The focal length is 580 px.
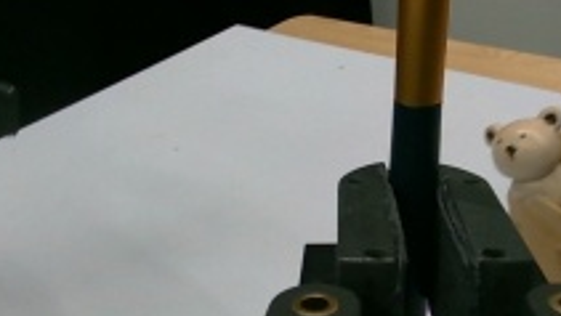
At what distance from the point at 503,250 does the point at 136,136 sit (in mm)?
467

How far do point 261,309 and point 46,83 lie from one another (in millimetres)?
965

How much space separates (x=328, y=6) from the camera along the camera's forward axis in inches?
61.61

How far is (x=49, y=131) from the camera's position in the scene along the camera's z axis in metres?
0.558

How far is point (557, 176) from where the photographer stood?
8.43 inches

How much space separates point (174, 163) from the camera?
1.504ft

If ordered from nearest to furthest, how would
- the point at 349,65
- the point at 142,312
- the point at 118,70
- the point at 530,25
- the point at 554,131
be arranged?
the point at 554,131, the point at 142,312, the point at 349,65, the point at 118,70, the point at 530,25

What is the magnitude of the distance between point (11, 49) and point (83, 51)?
127 millimetres

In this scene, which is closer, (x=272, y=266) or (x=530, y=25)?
(x=272, y=266)

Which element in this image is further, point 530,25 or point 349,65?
point 530,25

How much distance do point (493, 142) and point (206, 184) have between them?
243 mm

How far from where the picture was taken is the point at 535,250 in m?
0.223

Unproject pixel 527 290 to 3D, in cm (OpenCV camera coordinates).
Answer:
(3.2, 1.7, 7.0)

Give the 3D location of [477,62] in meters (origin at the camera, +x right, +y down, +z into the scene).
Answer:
(0.186, -0.091, 0.530)

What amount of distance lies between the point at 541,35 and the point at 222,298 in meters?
1.413

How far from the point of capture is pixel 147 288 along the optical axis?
0.344m

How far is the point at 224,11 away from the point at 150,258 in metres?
1.087

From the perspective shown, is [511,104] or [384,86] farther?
[384,86]

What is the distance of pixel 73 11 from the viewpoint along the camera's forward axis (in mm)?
1143

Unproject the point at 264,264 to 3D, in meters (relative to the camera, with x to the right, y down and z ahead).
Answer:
(-0.008, 0.062, 0.337)

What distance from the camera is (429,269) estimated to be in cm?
8.9

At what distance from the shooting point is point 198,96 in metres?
0.554

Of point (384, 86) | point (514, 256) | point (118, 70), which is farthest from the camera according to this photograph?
point (118, 70)
